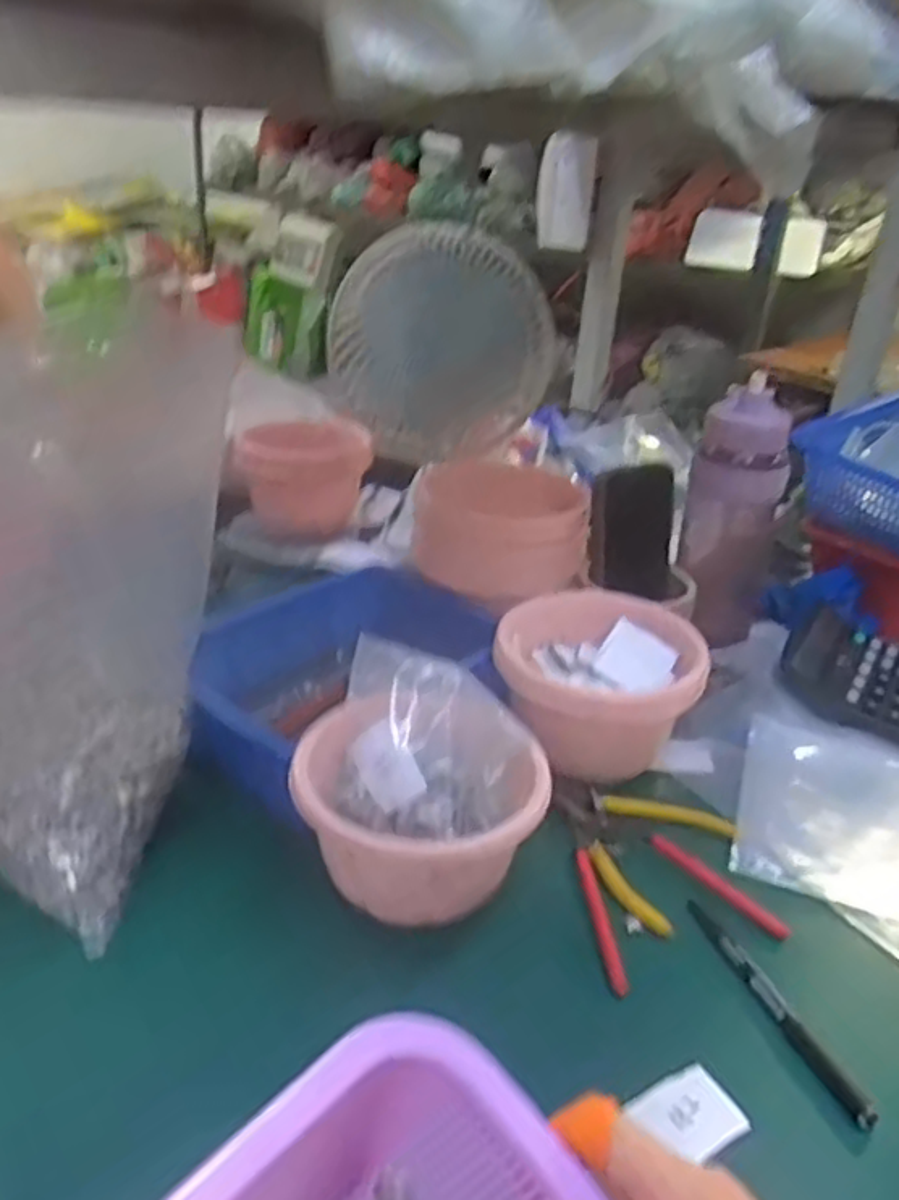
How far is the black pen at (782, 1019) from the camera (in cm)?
51.0
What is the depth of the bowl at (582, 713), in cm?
69.4
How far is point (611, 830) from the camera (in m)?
0.579
